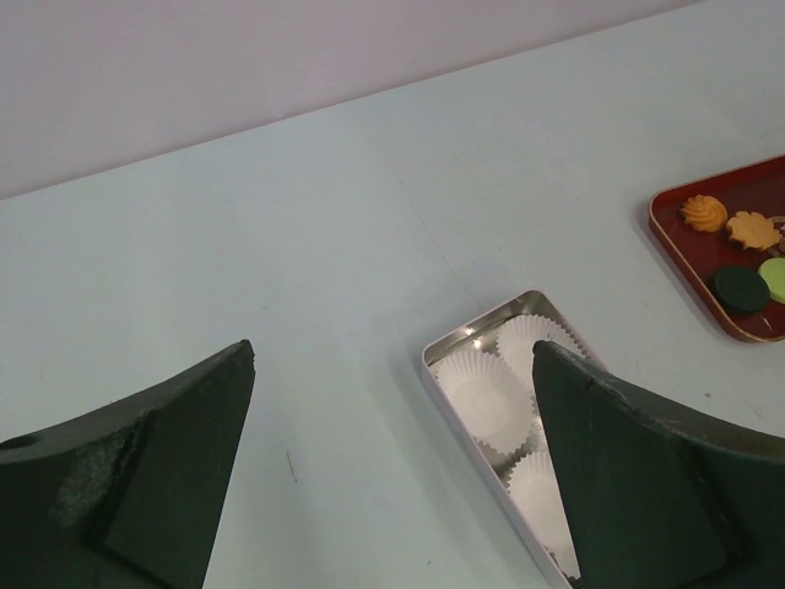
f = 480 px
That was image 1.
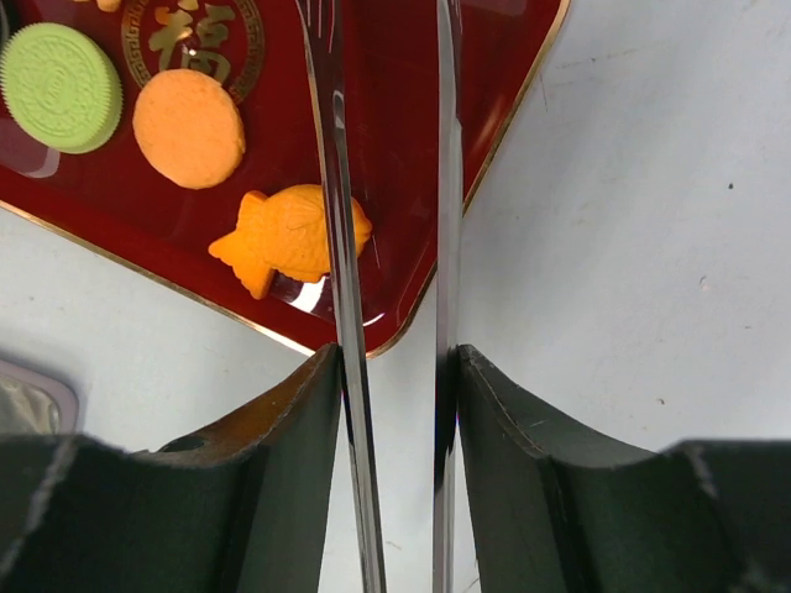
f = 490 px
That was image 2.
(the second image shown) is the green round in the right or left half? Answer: left
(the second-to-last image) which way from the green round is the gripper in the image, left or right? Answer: left
